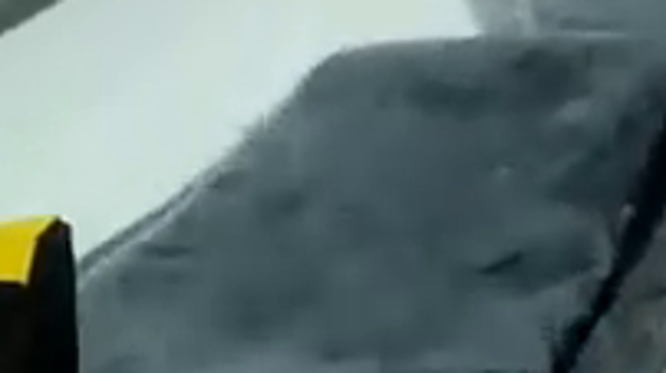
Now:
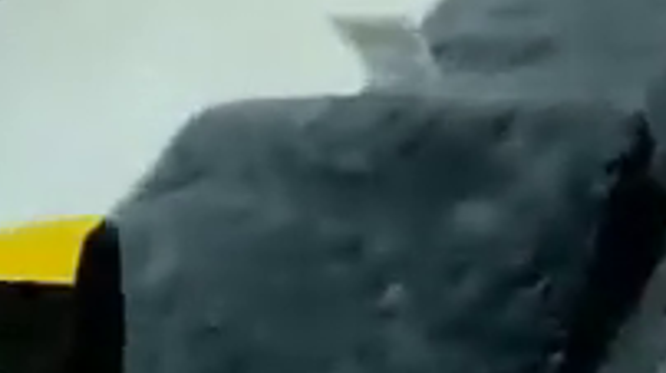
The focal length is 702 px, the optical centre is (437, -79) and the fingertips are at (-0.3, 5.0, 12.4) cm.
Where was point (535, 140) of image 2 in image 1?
[608, 65]
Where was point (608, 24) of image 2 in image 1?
out of view
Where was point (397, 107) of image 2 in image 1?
[503, 44]
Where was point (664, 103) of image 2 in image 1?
out of view
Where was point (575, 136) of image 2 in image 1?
[639, 60]
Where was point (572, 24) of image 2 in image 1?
[636, 8]
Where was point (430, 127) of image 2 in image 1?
[530, 57]
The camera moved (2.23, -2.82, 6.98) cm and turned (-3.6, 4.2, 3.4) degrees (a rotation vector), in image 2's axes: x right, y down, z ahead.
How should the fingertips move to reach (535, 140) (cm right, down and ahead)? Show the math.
Same point in image 1: (608, 65)
Lens distortion: small
Without the rotation = (608, 65) rotated by (3.6, -4.2, -3.4) degrees = (560, 9)
Parallax in y = 9 − 140 = -131 px
Pixels from centre = 9 − (-79) = 88 px
Depth = (focal length × move down − pixels from centre × move ahead) ÷ parallax = (702 × (-2.82) − 88 × 6.98) ÷ (-131) = (-1979.64 − 614.24) ÷ (-131) = -2593.88 ÷ (-131) = 19.8 cm
Right of the camera ≈ 2.9 cm
Down from the camera ≈ 6.4 cm
From the fingertips = (right, down, depth) − fingertips = (2.9, 6.4, 19.8) − (-0.3, 5.0, 12.4) = (3.2, 1.4, 7.4) cm
Between the fingers? no
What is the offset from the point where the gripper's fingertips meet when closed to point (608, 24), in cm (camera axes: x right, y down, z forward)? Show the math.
Same point in image 1: out of view, so can't triangulate
Depth ≈ 29.0 cm
Right of the camera ≈ 7.3 cm
Down from the camera ≈ 4.4 cm
From the fingertips = (right, down, depth) − fingertips = (7.3, 4.4, 29.0) − (-0.3, 5.0, 12.4) = (7.6, -0.6, 16.6) cm
Between the fingers? no
